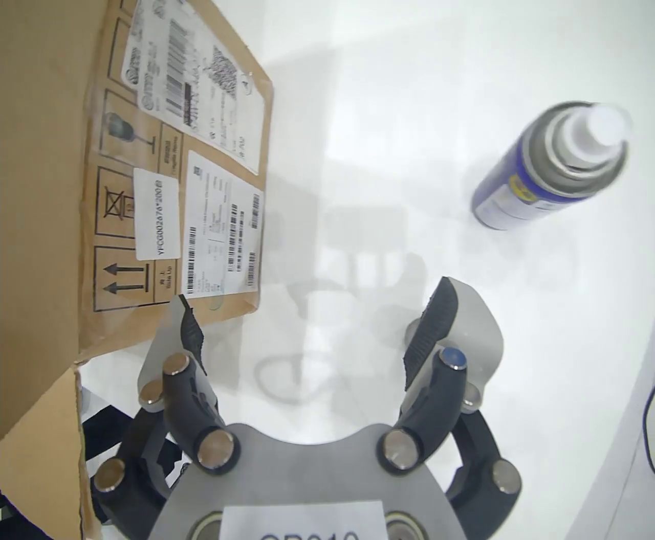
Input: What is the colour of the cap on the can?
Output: The cap on the can is white.
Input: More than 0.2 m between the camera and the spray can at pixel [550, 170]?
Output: no
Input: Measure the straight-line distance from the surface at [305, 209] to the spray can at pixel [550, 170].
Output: 0.183 m
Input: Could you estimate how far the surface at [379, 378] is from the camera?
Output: 0.226 m
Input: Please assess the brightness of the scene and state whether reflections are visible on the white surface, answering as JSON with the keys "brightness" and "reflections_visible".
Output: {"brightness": "bright", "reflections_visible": true}
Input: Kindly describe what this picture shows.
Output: The picture shows a two-fingered gripper over a glossy white surface, with a labelled cardboard box on the left and a spray can on the right.
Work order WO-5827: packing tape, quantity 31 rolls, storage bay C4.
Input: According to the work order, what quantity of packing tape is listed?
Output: The work order lists 31 rolls of packing tape.
